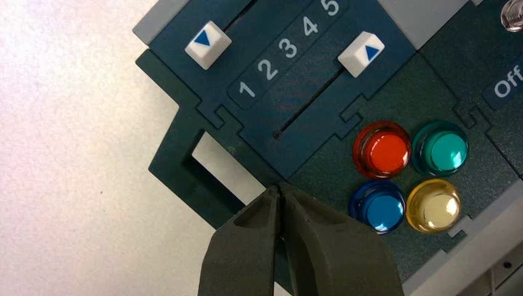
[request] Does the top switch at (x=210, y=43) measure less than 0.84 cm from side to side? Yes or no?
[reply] no
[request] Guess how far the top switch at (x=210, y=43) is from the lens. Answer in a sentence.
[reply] From the lens, the top switch at (x=210, y=43) is about 12.3 cm away.
